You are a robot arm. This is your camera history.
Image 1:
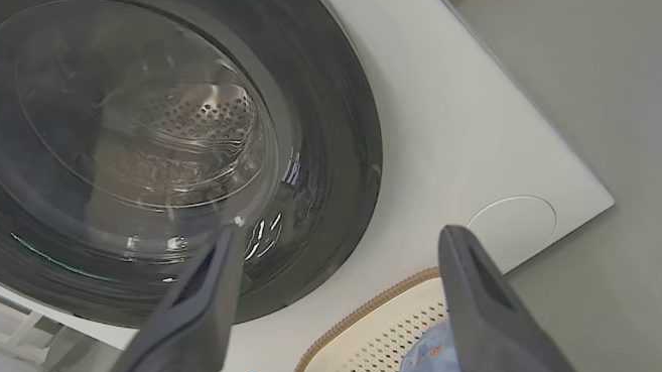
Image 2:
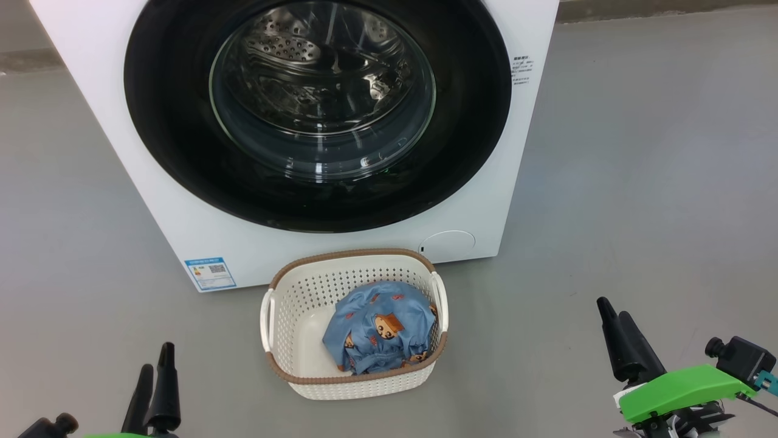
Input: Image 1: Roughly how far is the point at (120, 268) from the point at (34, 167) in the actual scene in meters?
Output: 0.140 metres
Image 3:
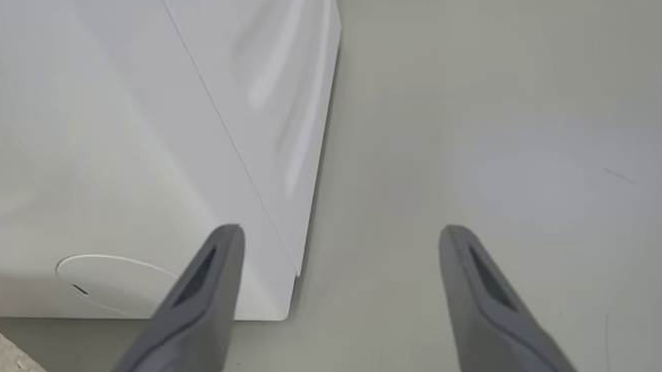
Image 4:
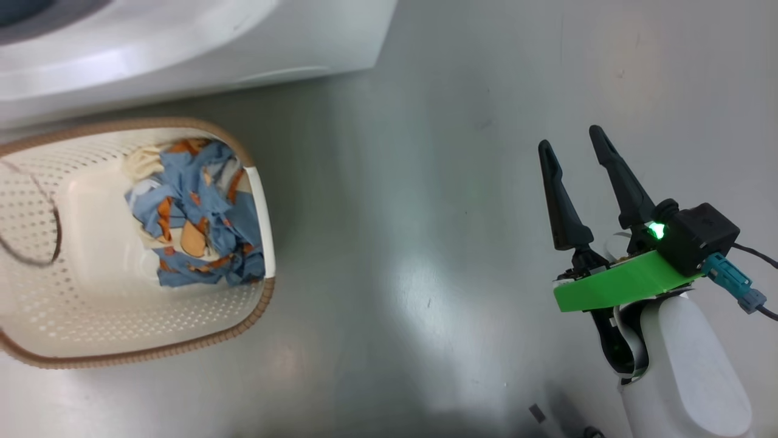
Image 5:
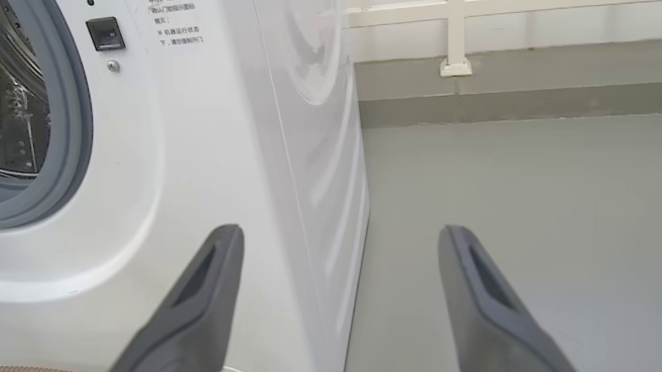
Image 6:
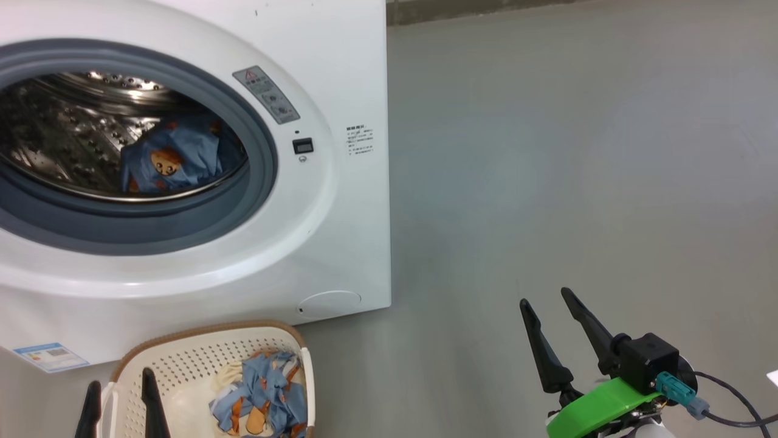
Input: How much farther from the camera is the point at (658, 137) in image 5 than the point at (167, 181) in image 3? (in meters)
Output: 0.720 metres
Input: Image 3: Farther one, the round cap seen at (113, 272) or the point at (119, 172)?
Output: The round cap seen at (113, 272)
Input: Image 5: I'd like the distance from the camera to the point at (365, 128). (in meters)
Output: 1.164 metres
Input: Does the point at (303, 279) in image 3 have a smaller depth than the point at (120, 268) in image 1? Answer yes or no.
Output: Yes
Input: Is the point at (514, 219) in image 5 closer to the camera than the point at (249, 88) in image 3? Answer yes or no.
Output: No
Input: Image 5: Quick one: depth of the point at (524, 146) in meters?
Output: 1.007 metres
